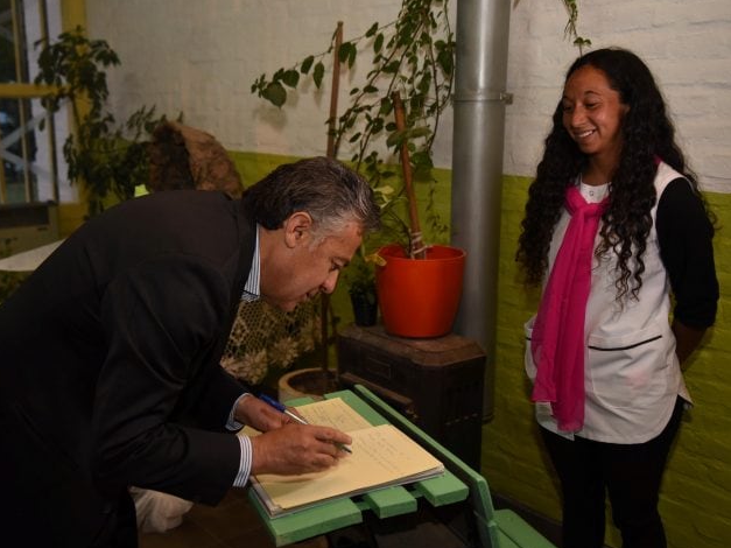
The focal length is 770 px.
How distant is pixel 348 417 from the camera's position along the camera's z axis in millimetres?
1581

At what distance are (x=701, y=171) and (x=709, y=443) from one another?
77cm

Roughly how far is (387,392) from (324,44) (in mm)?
1568

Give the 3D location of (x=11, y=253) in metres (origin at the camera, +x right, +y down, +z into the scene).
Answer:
(-2.10, -0.12, 4.47)

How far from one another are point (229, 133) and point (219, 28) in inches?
20.2

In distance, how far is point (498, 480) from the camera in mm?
2815

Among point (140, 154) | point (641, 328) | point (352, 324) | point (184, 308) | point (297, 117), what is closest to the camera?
point (184, 308)

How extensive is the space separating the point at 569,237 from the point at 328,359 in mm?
1721

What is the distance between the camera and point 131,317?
1.12 metres

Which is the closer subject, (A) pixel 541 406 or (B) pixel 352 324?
(A) pixel 541 406

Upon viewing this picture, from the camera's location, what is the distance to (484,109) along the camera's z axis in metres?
2.37

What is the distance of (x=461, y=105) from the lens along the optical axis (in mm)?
2397

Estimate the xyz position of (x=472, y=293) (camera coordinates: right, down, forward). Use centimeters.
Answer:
(35, 6, 250)

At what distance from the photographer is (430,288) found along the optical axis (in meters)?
2.35

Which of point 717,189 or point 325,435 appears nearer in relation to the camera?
point 325,435

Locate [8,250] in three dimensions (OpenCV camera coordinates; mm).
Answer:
(-2111, -141, 4456)

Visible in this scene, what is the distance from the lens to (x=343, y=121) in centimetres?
287

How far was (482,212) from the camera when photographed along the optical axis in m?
2.45

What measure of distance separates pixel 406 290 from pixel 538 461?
31.9 inches

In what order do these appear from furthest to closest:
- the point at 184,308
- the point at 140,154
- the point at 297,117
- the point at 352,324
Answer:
the point at 140,154 > the point at 297,117 > the point at 352,324 > the point at 184,308

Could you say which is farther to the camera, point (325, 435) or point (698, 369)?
point (698, 369)

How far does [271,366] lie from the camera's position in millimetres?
3540

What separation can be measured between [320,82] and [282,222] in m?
1.76
